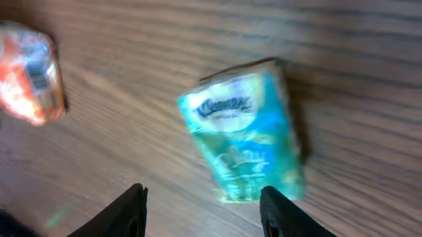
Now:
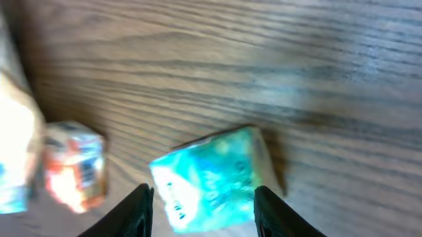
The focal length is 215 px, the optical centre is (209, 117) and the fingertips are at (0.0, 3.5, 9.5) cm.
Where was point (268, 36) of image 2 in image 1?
out of view
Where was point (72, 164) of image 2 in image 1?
[14, 66]
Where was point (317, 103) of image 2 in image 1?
out of view
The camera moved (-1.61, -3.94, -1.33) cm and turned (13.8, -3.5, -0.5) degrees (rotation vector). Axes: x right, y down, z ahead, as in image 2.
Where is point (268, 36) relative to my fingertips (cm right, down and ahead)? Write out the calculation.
Match in image 1: out of view, so can't triangulate
Estimated depth ≈ 12.4 cm
Right of the camera = (x - centre x) · depth / focal length = (268 - 209) · 12.4 / 215 = 3.4 cm
Down from the camera = (y - centre y) · depth / focal length = (36 - 117) · 12.4 / 215 = -4.7 cm
From the fingertips = (right, down, depth) - fingertips = (3.4, -4.7, 12.4) - (0.0, 3.5, 9.5) = (3.4, -8.2, 2.9) cm
Between the fingers? no
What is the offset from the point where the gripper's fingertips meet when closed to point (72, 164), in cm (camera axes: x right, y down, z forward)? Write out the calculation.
Match in image 1: (14, 66)
Lens distortion: small
With the camera's turn undone = (14, 66) rotated by (-13.8, 3.5, 0.5) degrees = (42, 118)
Disparity in y = 118 - 164 = -46 px
Pixels from centre = 118 - 117 = 1 px
Depth = (focal length · move down - pixels from centre · move ahead) / disparity = (215 · (-3.94) - 1 · (-1.33)) / (-46) = (-847.1 - (-1.33)) / (-46) = -845.77 / (-46) = 18.4 cm
Right of the camera = (x - centre x) · depth / focal length = (72 - 209) · 18.4 / 215 = -11.7 cm
Down from the camera = (y - centre y) · depth / focal length = (164 - 117) · 18.4 / 215 = 4.0 cm
From the fingertips = (right, down, depth) - fingertips = (-11.7, 4.0, 18.4) - (0.0, 3.5, 9.5) = (-11.7, 0.5, 8.9) cm
Between the fingers? no
